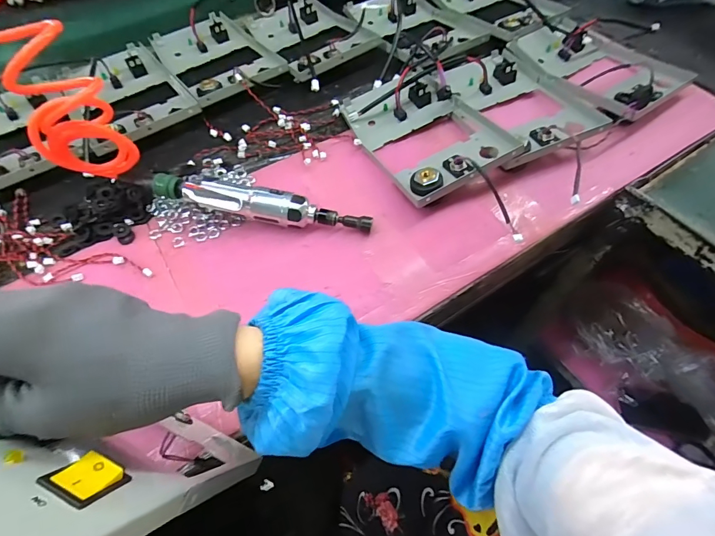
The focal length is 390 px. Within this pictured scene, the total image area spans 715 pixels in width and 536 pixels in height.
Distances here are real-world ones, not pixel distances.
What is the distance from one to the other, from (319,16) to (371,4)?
9.5 centimetres

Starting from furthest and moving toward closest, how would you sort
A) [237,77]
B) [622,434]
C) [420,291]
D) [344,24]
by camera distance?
[344,24] > [237,77] > [420,291] > [622,434]

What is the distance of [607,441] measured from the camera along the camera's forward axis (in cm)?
22.3

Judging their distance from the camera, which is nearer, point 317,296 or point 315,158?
point 317,296

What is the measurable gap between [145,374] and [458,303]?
0.342 meters

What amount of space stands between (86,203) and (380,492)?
1.718 ft

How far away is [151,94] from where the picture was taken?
0.605m

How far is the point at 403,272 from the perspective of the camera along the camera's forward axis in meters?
0.432

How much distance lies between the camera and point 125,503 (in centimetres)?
18.3

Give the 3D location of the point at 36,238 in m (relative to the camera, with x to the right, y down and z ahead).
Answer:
(-0.380, -0.034, 0.462)

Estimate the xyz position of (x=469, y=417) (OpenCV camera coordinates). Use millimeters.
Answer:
(67, 90, 235)

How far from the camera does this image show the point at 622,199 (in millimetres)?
487

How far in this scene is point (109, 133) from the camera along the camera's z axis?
40.7 centimetres

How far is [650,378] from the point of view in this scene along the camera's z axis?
716mm

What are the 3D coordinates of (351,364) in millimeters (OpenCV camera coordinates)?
(-3, 56, 228)

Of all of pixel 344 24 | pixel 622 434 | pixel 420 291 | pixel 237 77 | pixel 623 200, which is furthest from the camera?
pixel 344 24

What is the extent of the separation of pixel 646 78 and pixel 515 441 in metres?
0.552

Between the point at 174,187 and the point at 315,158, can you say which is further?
the point at 315,158

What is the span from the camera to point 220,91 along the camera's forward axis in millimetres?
561

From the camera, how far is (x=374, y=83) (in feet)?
1.949

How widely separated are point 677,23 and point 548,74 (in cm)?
29.0

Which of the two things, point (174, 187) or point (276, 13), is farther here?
point (276, 13)

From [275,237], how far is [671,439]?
0.793m
